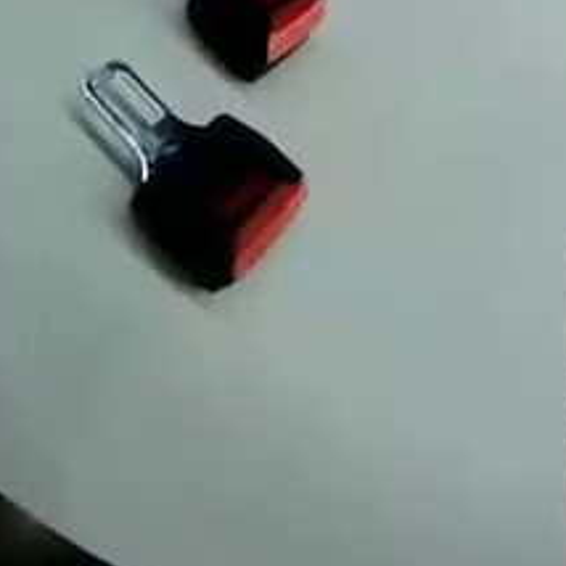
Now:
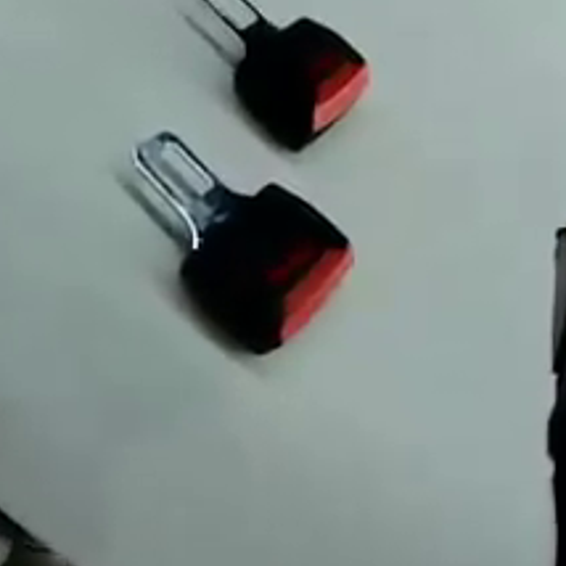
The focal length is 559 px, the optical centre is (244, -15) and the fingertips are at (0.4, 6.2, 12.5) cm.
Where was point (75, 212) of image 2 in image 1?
[23, 148]
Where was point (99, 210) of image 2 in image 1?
[47, 144]
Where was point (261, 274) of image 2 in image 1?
[213, 208]
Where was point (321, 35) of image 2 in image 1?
out of view
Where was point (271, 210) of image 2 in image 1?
[223, 141]
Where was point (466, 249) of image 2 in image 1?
[423, 189]
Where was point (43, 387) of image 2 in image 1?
out of view
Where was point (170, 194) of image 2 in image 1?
[120, 125]
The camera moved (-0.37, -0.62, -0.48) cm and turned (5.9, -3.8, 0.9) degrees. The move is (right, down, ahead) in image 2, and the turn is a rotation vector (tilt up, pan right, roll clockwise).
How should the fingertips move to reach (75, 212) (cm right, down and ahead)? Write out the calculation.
In image 1: (23, 148)
Lens distortion: too large to triangulate
Depth by eye ≈ 18.2 cm
Right of the camera ≈ -6.1 cm
Down from the camera ≈ 8.2 cm
From the fingertips = (right, down, depth) − fingertips = (-6.1, 8.2, 18.2) − (0.4, 6.2, 12.5) = (-6.5, 2.0, 5.7) cm
Between the fingers? no
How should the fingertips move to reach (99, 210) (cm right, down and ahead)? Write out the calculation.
In image 1: (47, 144)
Lens distortion: too large to triangulate
Depth by eye ≈ 18.6 cm
Right of the camera ≈ -5.3 cm
Down from the camera ≈ 8.2 cm
From the fingertips = (right, down, depth) − fingertips = (-5.3, 8.2, 18.6) − (0.4, 6.2, 12.5) = (-5.7, 2.0, 6.1) cm
Between the fingers? no
